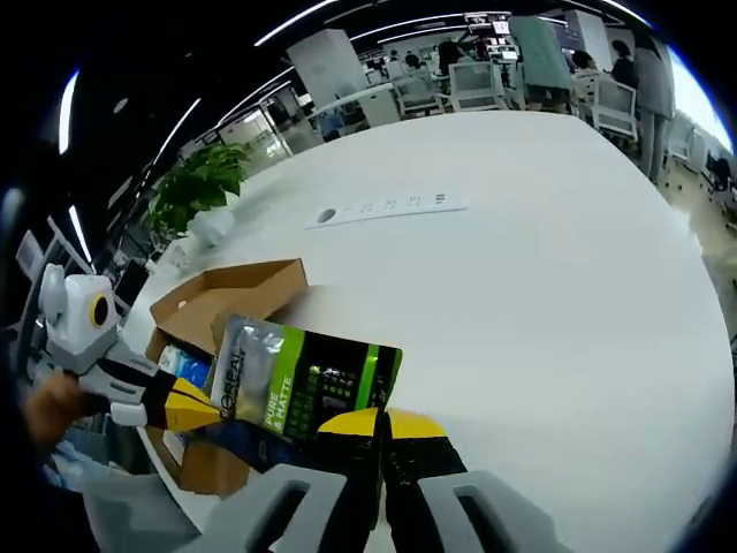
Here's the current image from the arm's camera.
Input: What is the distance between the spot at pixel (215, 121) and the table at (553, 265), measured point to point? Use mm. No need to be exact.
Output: 7367 millimetres
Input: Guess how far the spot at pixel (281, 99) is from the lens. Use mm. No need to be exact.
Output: 3895 millimetres
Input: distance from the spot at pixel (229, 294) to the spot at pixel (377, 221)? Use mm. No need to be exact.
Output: 279 millimetres
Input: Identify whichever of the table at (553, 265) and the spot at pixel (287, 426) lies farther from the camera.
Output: the table at (553, 265)
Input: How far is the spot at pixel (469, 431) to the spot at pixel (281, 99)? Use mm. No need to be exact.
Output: 6456 millimetres
